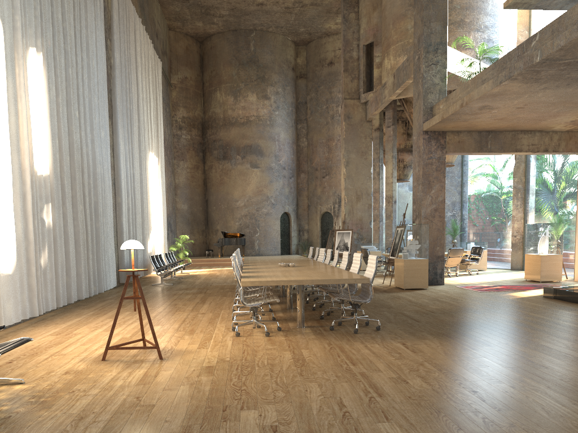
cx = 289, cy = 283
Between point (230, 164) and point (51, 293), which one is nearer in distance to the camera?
point (51, 293)

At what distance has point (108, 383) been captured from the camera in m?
4.47

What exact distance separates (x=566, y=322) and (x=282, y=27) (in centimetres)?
2214

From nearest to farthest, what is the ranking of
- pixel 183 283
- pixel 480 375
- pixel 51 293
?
pixel 480 375 < pixel 51 293 < pixel 183 283

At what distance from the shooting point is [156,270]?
45.2 feet

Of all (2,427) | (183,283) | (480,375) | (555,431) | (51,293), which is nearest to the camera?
(555,431)

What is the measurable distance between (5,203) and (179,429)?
17.8 feet

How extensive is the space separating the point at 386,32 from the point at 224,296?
11138 mm

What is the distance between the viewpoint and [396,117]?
1840cm

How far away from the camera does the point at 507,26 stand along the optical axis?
609 inches

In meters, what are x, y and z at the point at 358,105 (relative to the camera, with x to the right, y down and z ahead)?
(2.66, -6.80, 18.95)

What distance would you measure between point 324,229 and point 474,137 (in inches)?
577

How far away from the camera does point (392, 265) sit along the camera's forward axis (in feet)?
41.4

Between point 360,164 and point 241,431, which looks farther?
point 360,164

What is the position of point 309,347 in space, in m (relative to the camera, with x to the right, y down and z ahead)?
(0.23, 0.74, 5.81)

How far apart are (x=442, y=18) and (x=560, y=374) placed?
10.6 metres

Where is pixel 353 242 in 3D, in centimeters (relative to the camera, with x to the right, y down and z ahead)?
(251, -160, 1941)

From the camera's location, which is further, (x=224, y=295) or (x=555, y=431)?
(x=224, y=295)

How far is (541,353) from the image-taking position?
530cm

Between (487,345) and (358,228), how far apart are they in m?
14.0

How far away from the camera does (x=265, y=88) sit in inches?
983

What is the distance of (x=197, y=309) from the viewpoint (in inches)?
354

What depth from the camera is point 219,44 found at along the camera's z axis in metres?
24.9
